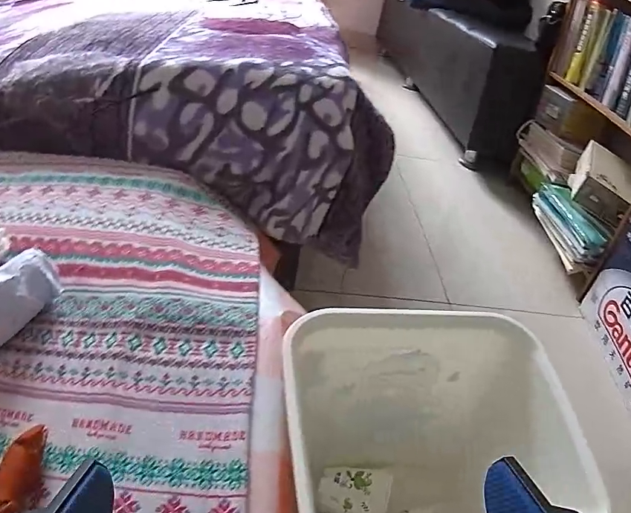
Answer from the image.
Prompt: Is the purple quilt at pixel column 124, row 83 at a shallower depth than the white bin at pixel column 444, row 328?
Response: no

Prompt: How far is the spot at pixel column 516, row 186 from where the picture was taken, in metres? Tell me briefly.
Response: The spot at pixel column 516, row 186 is at a depth of 1.215 metres.

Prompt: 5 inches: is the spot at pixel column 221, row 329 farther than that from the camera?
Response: yes

